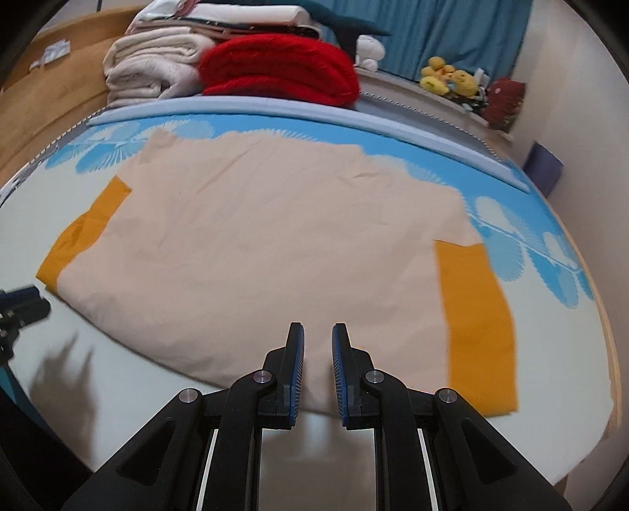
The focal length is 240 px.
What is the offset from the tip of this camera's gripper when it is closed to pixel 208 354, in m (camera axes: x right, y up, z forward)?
(-0.080, -0.028, 0.027)

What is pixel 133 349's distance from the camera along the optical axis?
0.157 meters

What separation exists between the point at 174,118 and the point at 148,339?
2.242 feet

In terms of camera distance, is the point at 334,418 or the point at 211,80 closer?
the point at 334,418

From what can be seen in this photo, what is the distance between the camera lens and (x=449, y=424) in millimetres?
52

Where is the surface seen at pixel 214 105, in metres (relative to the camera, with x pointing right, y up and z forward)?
(-0.304, 0.485, 0.566)

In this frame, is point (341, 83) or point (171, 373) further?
point (341, 83)

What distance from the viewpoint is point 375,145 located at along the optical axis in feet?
1.779

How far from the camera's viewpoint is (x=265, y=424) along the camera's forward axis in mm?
64

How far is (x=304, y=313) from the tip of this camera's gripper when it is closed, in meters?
0.057

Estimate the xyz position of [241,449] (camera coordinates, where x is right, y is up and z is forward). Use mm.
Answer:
(-19, -46, 46)

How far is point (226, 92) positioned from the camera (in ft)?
2.082

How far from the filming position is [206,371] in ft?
0.509

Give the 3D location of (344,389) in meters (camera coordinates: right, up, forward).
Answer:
(0.010, -0.042, 0.075)

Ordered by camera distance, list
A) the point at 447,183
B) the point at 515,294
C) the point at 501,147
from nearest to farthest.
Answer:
the point at 515,294 → the point at 447,183 → the point at 501,147

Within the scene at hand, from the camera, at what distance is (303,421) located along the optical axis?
155 millimetres

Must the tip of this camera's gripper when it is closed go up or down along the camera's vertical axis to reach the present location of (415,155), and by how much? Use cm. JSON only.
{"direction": "up", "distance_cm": 33.1}

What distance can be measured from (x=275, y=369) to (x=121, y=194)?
0.335 m

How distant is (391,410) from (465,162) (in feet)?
2.729

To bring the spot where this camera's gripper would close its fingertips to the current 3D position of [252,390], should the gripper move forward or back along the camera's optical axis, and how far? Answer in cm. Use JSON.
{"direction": "back", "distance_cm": 6.0}

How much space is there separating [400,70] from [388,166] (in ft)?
5.054

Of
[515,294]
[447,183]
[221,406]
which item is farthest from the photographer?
[447,183]

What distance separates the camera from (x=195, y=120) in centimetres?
52.2

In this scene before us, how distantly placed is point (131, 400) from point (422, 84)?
146.8 centimetres

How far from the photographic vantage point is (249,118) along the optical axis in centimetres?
55.2

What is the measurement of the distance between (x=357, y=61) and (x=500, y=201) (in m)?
0.995
